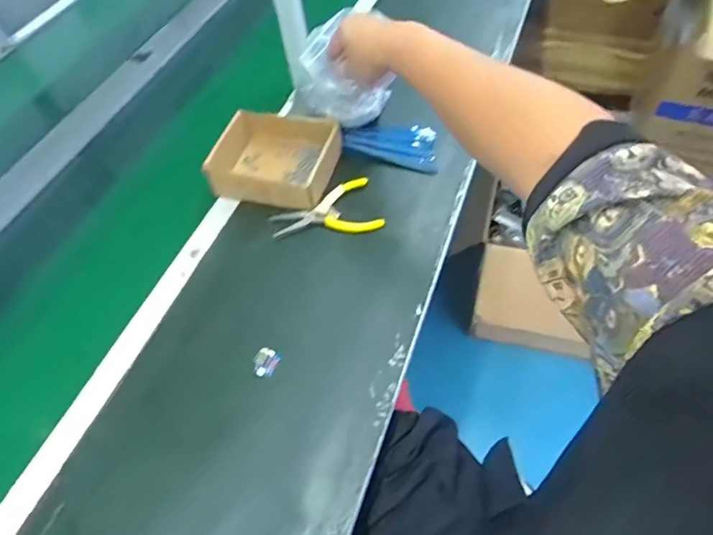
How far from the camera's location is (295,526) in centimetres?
45.9

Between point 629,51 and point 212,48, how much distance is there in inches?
46.44

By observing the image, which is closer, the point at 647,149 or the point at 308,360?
the point at 647,149

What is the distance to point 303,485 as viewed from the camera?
482 mm

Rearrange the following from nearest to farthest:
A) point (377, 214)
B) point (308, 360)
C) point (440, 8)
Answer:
point (308, 360), point (377, 214), point (440, 8)

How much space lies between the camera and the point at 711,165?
1.055m

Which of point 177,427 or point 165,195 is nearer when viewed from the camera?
point 177,427

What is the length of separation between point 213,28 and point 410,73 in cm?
60.8

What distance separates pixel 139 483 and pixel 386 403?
0.831ft

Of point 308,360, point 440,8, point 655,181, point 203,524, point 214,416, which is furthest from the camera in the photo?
point 440,8

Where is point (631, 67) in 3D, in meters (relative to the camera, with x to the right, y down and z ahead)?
(0.815, -0.591, 1.438)

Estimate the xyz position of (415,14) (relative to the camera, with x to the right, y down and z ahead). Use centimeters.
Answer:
(17.1, -73.9, 141.8)

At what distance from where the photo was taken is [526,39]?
1717mm

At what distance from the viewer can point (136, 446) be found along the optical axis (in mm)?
473

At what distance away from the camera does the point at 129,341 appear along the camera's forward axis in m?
0.620

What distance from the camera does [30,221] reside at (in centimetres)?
72.2

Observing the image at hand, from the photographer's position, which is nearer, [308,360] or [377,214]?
[308,360]

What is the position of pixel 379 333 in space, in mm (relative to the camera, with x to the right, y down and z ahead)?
(26, 77, 567)

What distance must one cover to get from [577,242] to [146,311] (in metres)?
0.531

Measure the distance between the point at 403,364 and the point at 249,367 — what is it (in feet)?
0.575

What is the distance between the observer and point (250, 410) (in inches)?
20.42

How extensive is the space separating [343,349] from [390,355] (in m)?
0.055

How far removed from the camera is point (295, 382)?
1.787 feet
